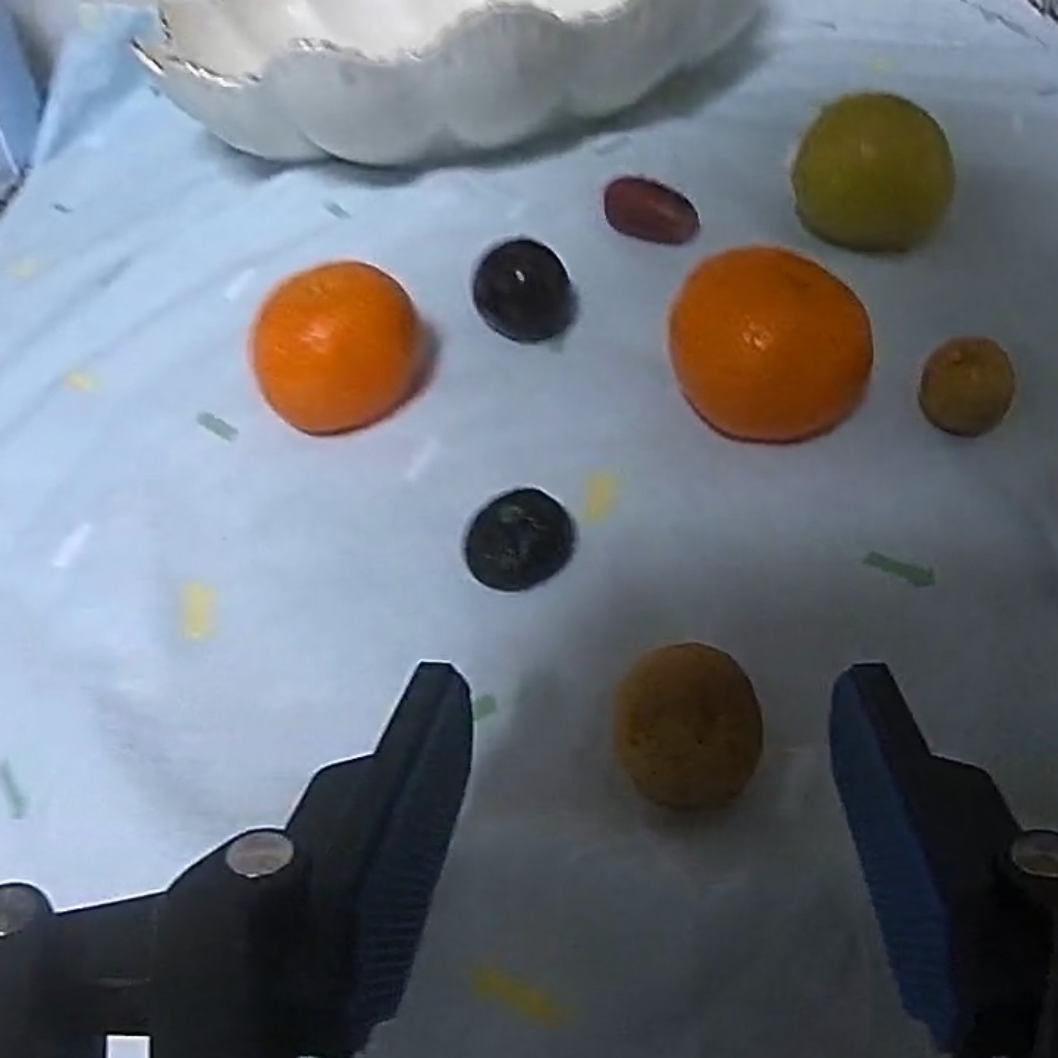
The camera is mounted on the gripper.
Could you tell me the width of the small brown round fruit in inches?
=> 0.9 inches
